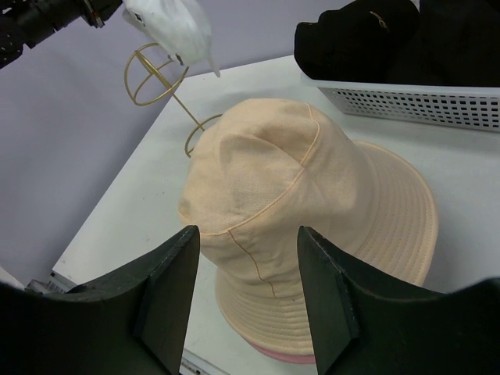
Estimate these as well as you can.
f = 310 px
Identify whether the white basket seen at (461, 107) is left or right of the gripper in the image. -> right
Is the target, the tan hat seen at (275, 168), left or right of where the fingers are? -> right
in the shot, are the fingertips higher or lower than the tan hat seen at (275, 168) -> lower
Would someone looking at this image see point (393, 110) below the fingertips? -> no
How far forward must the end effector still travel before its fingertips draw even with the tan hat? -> around 3.2 in
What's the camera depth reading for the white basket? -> around 15.3 in
